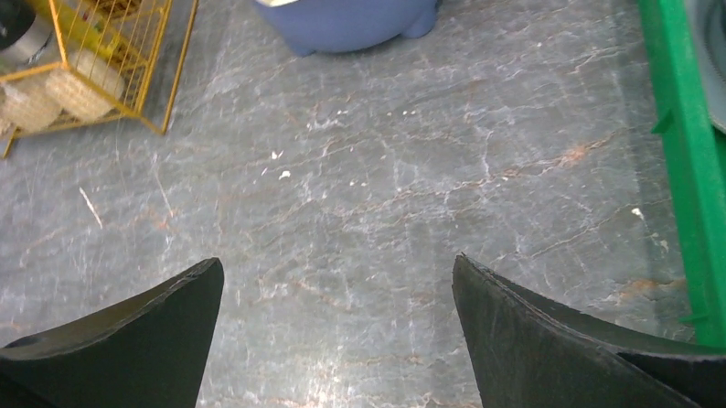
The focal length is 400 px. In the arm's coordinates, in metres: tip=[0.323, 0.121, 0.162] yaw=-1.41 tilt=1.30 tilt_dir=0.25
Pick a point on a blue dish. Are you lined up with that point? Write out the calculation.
Blue dish: at (335, 26)
Going straight down, the gripper lands at: (403, 323)
Offset right in the image ≈ -0.030 m
Offset up in the image ≈ 0.232 m
Image right, in the arm's axes = (cos(yaw), sin(yaw)) = (cos(-1.41), sin(-1.41)) = (0.160, -0.987)
Image up, in the arm's axes = (-sin(yaw), cos(yaw)) = (0.987, 0.160)
Move = offset right × image right + offset up × image up = -0.030 × (0.160, -0.987) + 0.232 × (0.987, 0.160) = (0.224, 0.067) m
Goal = tip + move = (0.323, 0.121) + (0.224, 0.067) = (0.547, 0.188) m
Length of the move = √(0.224² + 0.067²) = 0.234 m
Lined up (within 0.02 m)? 0.234 ≥ 0.02, so no
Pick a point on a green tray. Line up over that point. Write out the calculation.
Green tray: at (696, 145)
Going straight down, the gripper lands at: (403, 323)
Offset right in the image ≈ 0.171 m
Offset up in the image ≈ 0.073 m
Image right, in the arm's axes = (cos(yaw), sin(yaw)) = (cos(-1.41), sin(-1.41)) = (0.160, -0.987)
Image up, in the arm's axes = (-sin(yaw), cos(yaw)) = (0.987, 0.160)
Move = offset right × image right + offset up × image up = 0.171 × (0.160, -0.987) + 0.073 × (0.987, 0.160) = (0.099, -0.157) m
Goal = tip + move = (0.323, 0.121) + (0.099, -0.157) = (0.422, -0.036) m
Length of the move = √(0.099² + (-0.157)²) = 0.186 m
Lined up to begin with (within 0.02 m)? 0.186 ≥ 0.02, so no
